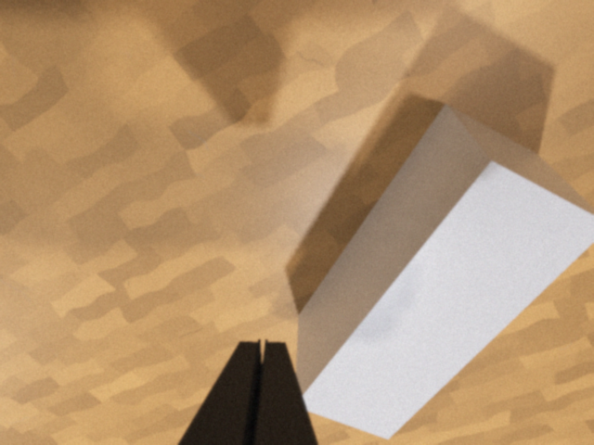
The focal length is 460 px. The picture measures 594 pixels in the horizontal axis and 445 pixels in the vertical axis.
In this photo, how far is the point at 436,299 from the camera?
0.136 m

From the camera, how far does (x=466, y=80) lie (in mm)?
147

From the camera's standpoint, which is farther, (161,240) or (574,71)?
(161,240)

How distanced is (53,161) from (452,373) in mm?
158

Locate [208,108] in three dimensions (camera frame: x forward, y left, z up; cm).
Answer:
(15.5, 3.0, 3.9)

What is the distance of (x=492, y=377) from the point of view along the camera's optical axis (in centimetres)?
21.9

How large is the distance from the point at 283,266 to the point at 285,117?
0.207 feet

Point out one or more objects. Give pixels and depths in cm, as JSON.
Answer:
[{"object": "block", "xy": [435, 273], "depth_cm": 13.1}]

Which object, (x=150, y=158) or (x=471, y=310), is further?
(x=150, y=158)

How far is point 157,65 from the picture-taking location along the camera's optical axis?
0.486 feet

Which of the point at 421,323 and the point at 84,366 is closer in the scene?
the point at 421,323

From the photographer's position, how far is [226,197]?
173 millimetres

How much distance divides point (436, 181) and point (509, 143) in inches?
1.33

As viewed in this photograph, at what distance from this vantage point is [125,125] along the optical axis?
0.159 meters

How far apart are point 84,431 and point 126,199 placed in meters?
0.155

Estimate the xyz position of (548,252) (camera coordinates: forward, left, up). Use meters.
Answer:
(0.126, -0.068, -0.008)

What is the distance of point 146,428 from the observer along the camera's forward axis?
0.249m

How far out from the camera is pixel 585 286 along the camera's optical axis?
0.620 ft
